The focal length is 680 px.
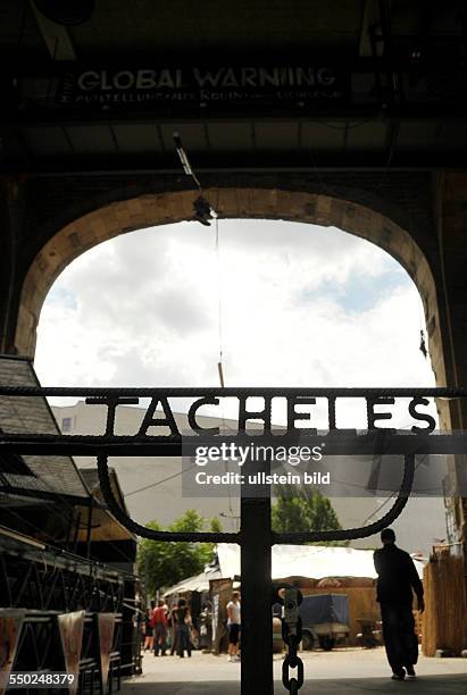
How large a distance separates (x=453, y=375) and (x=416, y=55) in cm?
507

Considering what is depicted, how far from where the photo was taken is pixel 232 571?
613 inches

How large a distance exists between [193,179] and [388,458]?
9.91 metres

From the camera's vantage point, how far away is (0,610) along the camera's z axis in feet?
11.9

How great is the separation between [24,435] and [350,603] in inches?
628

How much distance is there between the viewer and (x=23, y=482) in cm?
696

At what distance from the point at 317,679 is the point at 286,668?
5303 millimetres

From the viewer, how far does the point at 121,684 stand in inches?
309

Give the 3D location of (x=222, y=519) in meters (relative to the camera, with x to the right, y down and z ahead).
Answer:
(-0.74, 11.21, 44.22)

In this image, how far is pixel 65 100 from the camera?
29.6ft

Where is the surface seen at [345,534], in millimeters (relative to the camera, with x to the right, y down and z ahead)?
(417, 692, 2516)

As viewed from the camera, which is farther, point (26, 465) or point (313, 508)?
point (313, 508)

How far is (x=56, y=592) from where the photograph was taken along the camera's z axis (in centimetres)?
587

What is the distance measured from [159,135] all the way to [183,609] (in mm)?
10166

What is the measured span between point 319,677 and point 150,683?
7.18 ft

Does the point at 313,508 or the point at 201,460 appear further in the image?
the point at 313,508

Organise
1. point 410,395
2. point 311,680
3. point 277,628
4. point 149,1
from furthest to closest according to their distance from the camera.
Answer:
point 277,628, point 149,1, point 311,680, point 410,395

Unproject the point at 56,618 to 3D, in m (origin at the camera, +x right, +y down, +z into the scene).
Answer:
(-1.19, 1.83, 4.57)

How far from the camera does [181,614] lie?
15312 mm

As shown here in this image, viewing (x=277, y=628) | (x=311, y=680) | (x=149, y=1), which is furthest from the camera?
(x=277, y=628)

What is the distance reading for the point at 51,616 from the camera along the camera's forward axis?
456 cm

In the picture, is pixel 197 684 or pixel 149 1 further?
pixel 149 1

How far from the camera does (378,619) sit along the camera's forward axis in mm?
17219
